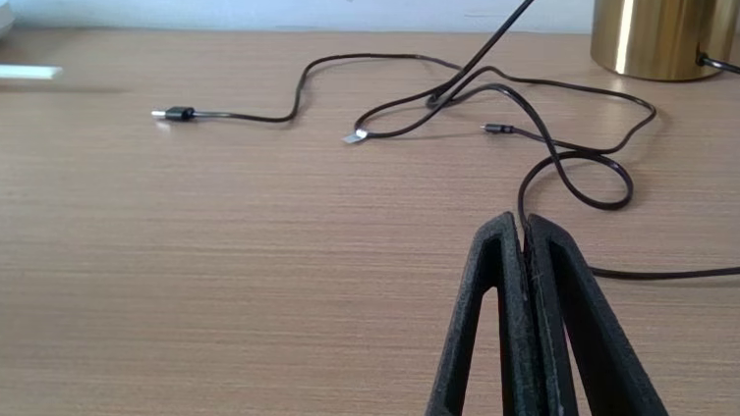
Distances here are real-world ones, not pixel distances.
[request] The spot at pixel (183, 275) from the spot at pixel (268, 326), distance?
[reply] 6.6cm
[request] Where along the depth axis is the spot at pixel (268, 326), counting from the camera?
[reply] 31.9cm
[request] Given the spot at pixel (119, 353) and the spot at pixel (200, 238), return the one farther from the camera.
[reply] The spot at pixel (200, 238)
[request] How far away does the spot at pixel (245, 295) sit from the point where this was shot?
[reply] 33.9cm
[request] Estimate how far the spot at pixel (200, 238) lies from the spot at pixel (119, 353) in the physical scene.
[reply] 8.7cm
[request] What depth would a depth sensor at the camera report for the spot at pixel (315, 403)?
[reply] 27.7cm
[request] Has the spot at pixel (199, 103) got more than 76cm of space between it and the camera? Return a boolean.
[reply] False
